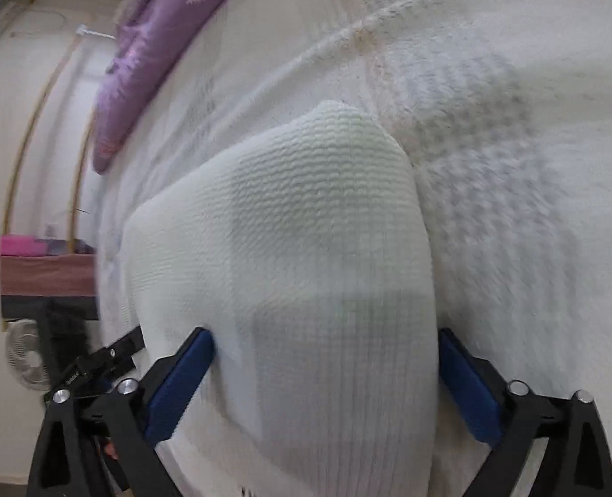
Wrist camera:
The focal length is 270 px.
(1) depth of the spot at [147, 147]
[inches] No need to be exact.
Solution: 16 in.
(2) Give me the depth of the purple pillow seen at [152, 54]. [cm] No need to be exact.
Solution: 35 cm.
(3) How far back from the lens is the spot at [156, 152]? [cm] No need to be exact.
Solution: 37 cm.
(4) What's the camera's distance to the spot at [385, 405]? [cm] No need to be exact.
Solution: 8 cm.
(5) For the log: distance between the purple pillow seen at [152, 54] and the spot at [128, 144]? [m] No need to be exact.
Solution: 0.26 m.
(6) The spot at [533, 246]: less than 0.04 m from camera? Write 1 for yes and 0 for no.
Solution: 0
